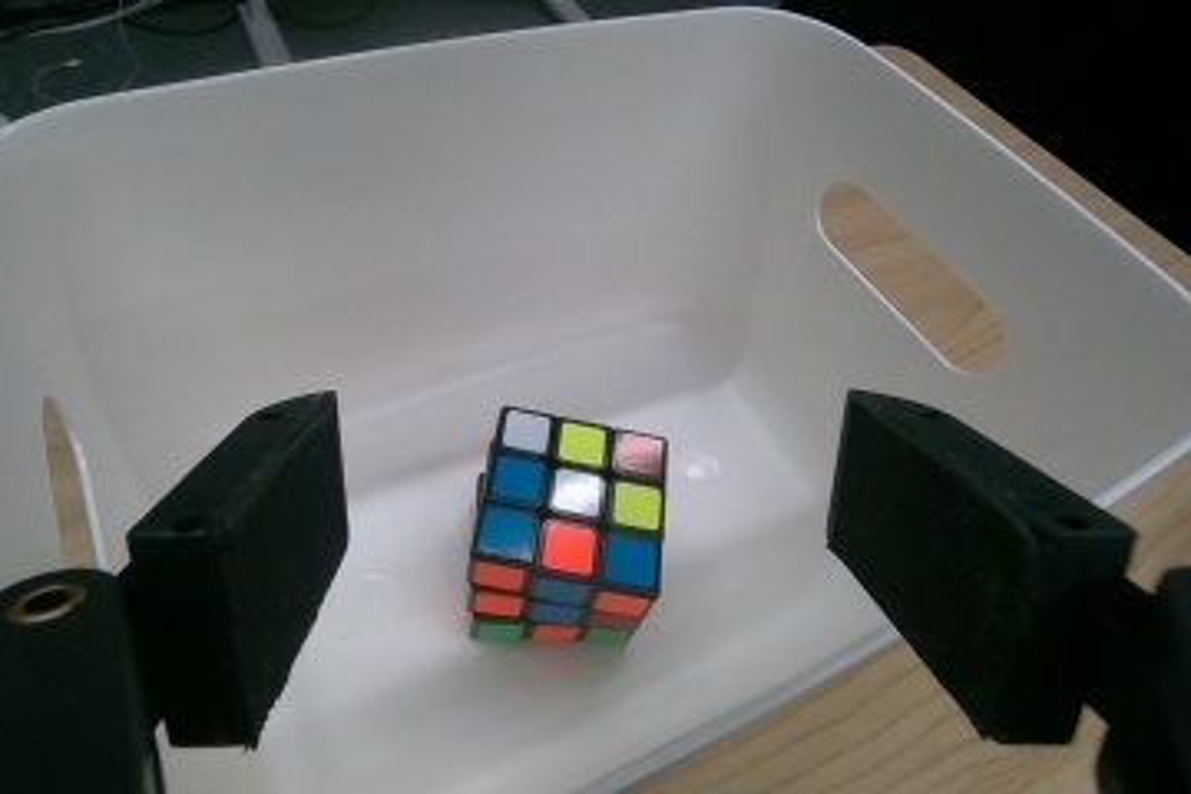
To grasp the scrambled puzzle cube seen at <570, 501>, what opening width is needed? Measure in inches. Tell me briefly. Around 2.2 inches, I'd say.
Estimate how far from the lens the scrambled puzzle cube seen at <570, 501> is. Measure in inches. Tell me briefly. That's 8.6 inches.
